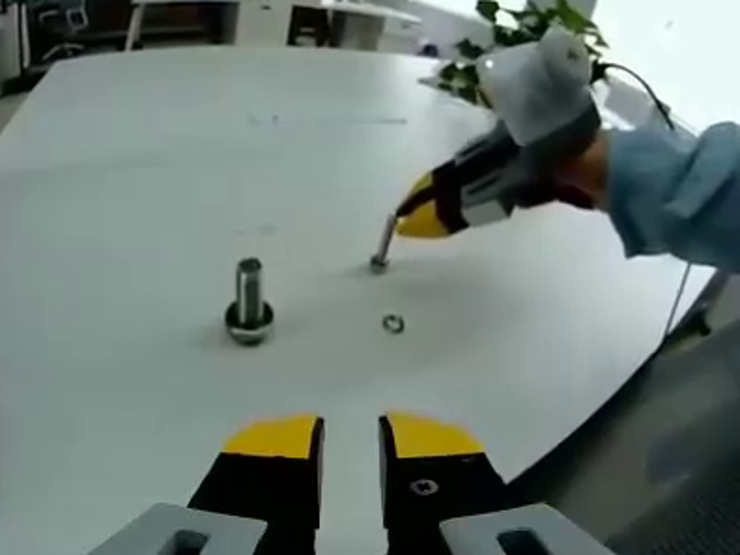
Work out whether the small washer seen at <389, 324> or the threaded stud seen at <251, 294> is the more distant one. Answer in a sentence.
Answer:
Between the small washer seen at <389, 324> and the threaded stud seen at <251, 294>, the more distant from the lens is the small washer.
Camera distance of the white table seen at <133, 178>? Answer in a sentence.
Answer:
In this image, the depth of the white table seen at <133, 178> is roughly 0.402 m.
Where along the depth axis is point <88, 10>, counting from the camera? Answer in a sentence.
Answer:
From the lens, point <88, 10> is about 2.982 m away.
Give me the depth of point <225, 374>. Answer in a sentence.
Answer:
Point <225, 374> is at a depth of 0.263 m.
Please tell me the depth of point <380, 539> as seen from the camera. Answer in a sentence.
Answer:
Point <380, 539> is at a depth of 0.203 m.
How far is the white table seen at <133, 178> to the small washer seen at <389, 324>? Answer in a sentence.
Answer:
The 3D distance between the white table seen at <133, 178> and the small washer seen at <389, 324> comes to 0.343 m.
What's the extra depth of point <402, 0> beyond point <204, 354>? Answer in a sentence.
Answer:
Along the optical axis, point <402, 0> is offset behind point <204, 354> by 3.297 m.
